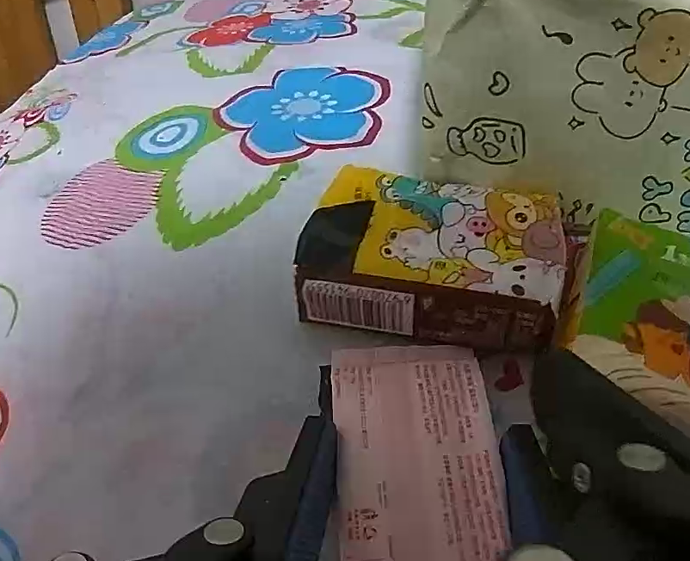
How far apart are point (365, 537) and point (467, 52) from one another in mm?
120

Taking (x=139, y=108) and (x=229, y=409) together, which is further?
(x=139, y=108)

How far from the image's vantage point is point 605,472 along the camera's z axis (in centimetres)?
6.3

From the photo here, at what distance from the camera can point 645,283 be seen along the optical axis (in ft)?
0.407

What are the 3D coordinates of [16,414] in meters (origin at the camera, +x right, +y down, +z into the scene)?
(-0.104, 0.040, 0.138)

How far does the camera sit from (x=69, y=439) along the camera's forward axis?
5.22 inches

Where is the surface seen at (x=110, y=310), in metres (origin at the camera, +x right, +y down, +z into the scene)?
(-0.079, 0.009, 0.165)

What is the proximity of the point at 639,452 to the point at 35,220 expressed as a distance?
9.11 inches

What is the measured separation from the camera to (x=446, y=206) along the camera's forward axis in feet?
0.492

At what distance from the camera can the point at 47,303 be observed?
169 mm

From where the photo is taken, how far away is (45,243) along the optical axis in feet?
0.630

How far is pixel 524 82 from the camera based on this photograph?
130 mm

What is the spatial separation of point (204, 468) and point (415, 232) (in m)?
0.085

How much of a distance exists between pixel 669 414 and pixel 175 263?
0.157 meters

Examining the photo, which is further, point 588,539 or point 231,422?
point 231,422

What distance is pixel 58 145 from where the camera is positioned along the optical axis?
24.6cm

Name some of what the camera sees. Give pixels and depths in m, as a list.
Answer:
- yellow cartoon tissue pack (438,261): 0.138 m
- green tissue pack (670,320): 0.115 m
- pale yellow cartoon fabric bin (667,100): 0.126 m
- flat pink tissue packet (422,521): 0.100 m

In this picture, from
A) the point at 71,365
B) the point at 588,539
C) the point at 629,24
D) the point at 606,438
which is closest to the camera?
the point at 588,539
